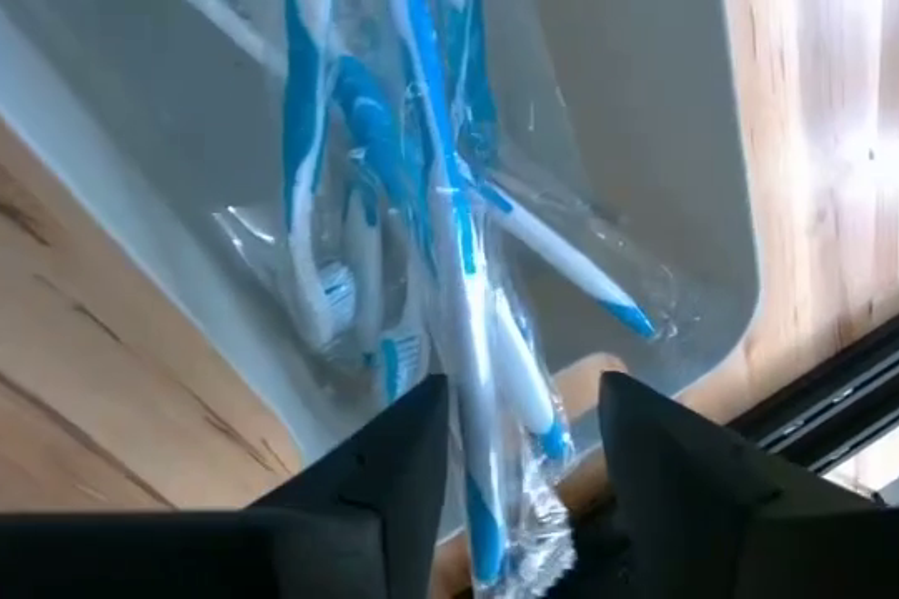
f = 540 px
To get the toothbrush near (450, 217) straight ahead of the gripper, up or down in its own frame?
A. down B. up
B
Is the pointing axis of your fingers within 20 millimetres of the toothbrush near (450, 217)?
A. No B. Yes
A
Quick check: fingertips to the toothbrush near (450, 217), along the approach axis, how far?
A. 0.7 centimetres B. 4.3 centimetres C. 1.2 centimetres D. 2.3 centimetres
D
